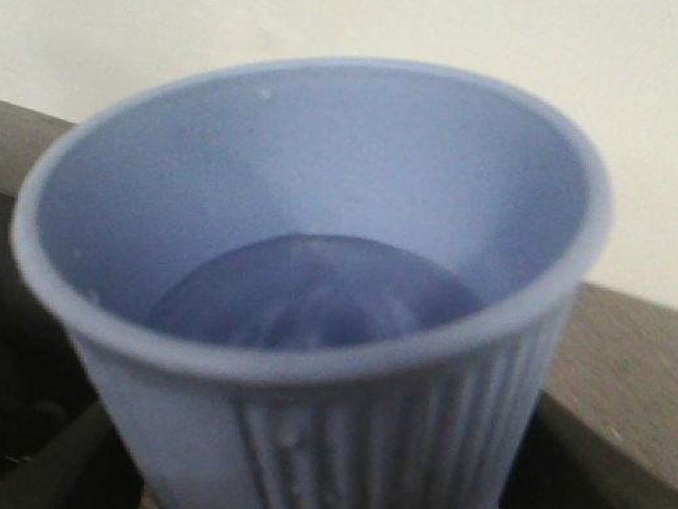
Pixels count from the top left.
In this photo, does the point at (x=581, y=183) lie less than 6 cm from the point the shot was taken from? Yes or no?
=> no
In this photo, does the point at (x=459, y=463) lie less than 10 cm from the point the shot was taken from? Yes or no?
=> yes
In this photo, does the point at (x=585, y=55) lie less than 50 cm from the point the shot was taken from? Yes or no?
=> yes
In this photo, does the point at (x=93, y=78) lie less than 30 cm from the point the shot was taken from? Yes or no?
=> no
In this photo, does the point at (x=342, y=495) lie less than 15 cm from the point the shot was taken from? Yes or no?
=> yes
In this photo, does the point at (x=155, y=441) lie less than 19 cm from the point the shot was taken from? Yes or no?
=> yes
